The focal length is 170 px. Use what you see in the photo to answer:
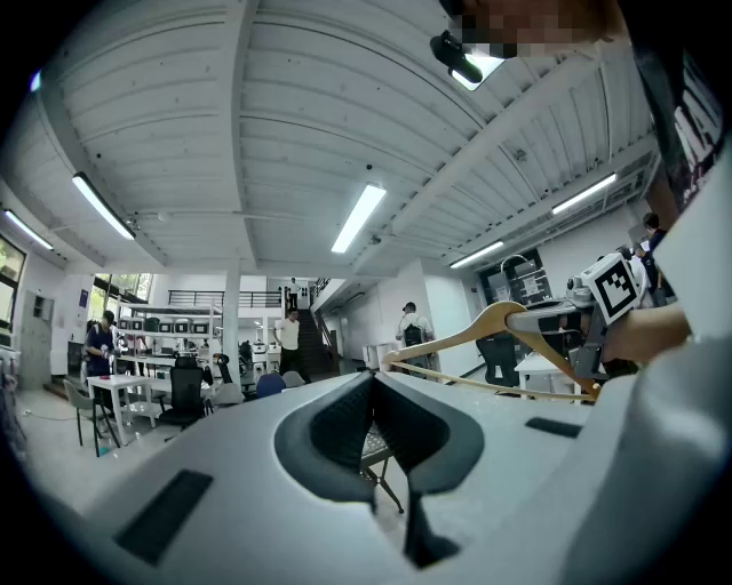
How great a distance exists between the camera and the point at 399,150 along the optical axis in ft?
4.422

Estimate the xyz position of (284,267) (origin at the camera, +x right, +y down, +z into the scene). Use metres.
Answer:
(-1.659, -0.425, 3.221)

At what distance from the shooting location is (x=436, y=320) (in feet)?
11.035

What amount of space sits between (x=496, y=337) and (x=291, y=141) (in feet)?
9.670

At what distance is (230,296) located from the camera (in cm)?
261.1

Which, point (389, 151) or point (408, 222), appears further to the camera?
point (408, 222)

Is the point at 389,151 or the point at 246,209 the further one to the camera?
the point at 246,209

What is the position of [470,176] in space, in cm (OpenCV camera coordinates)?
(122.0, -134.0, 165.1)

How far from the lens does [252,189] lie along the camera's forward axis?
1.504 meters

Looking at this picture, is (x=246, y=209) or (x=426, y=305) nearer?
(x=246, y=209)

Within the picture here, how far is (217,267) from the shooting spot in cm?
258.5

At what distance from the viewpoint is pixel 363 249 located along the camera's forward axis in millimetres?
3187

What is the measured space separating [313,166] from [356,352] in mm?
5853

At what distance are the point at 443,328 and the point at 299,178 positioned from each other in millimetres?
3535

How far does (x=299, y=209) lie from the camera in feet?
6.459

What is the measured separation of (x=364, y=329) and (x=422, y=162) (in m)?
4.960

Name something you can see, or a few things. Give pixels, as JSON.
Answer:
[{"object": "hanger", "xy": [486, 327]}]

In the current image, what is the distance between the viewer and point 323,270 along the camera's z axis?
11.747 ft
